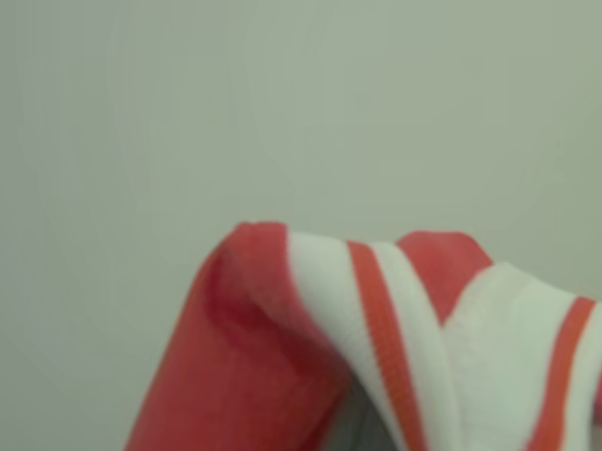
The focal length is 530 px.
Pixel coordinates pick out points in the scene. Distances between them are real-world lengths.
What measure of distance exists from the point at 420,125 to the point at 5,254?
480 millimetres

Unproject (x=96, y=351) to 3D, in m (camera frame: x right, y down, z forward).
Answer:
(-0.224, 0.142, 0.643)

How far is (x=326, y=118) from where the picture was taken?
2.152 feet

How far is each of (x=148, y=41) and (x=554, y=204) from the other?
1.713 ft

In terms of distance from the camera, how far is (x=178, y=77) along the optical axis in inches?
25.55

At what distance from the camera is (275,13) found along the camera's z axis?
647 millimetres

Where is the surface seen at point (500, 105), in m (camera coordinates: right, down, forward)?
(0.253, -0.156, 0.661)

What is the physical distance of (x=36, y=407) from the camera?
63.6cm

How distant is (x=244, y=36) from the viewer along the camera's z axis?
25.49 inches

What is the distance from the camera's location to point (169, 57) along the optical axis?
2.126 ft

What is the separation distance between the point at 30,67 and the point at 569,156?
0.63 metres

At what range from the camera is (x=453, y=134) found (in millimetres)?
659

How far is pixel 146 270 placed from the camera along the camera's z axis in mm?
647

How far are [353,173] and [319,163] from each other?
43 millimetres
